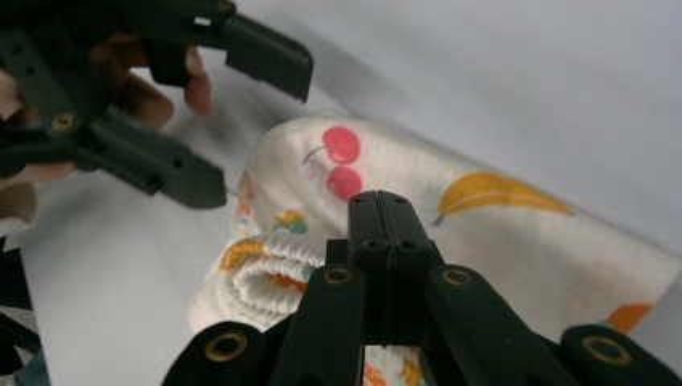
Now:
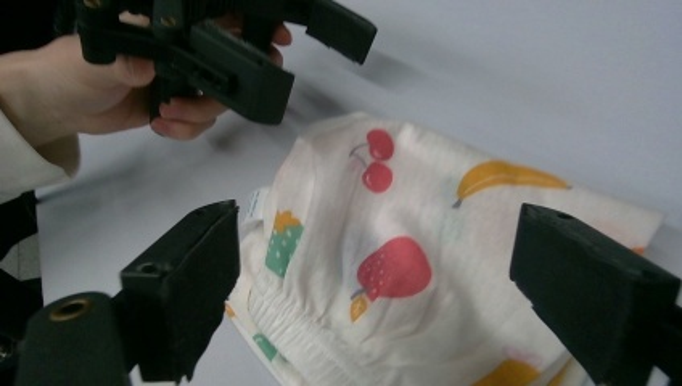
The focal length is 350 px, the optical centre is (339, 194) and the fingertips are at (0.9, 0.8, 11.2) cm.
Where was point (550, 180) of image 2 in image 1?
[550, 203]
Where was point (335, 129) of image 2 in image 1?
[286, 132]
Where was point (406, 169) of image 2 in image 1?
[377, 174]
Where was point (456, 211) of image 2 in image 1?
[436, 229]
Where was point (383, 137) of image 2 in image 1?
[344, 136]
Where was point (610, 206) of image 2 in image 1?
[619, 244]
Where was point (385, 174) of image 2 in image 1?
[353, 179]
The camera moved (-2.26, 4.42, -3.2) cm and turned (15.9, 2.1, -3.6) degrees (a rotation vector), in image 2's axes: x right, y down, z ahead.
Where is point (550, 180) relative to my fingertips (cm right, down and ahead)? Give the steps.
In image 1: (550, 203)
Lens distortion: small
Without the rotation = (550, 203) rotated by (-15.9, -2.1, 3.6) degrees = (539, 316)
Shift in y = 316 - 180 = 136 px
Pixels from centre = 316 - 194 = 122 px
Depth = (focal length * move down - pixels from centre * move ahead) / shift = (350 * 4.42 - 122 * (-3.2)) / 136 = (1547 - (-390.4)) / 136 = 1937.4 / 136 = 14.2 cm
Right of the camera = (x - centre x) * depth / focal length = (550 - 339) * 14.2 / 350 = 8.6 cm
Down from the camera = (y - centre y) * depth / focal length = (180 - 194) * 14.2 / 350 = -0.6 cm
Offset = (right, down, depth) - fingertips = (8.6, -0.6, 14.2) - (0.9, 0.8, 11.2) = (7.7, -1.4, 3.0) cm
If I closed now, would that point be between the fingertips? no
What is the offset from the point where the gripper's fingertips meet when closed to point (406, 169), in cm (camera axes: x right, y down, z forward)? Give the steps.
In image 1: (377, 174)
Lens distortion: small
Without the rotation = (377, 174) rotated by (-15.9, -2.1, 3.6) degrees = (363, 274)
Shift in y = 274 - 169 = 105 px
Pixels from centre = 274 - 194 = 80 px
Depth = (focal length * move down - pixels from centre * move ahead) / shift = (350 * 4.42 - 80 * (-3.2)) / 105 = (1547 - (-256)) / 105 = 1803 / 105 = 17.2 cm
Right of the camera = (x - centre x) * depth / focal length = (406 - 339) * 17.2 / 350 = 3.3 cm
Down from the camera = (y - centre y) * depth / focal length = (169 - 194) * 17.2 / 350 = -1.2 cm
Offset = (right, down, depth) - fingertips = (3.3, -1.2, 17.2) - (0.9, 0.8, 11.2) = (2.4, -2.0, 6.0) cm
If I closed now, would that point be between the fingertips? no
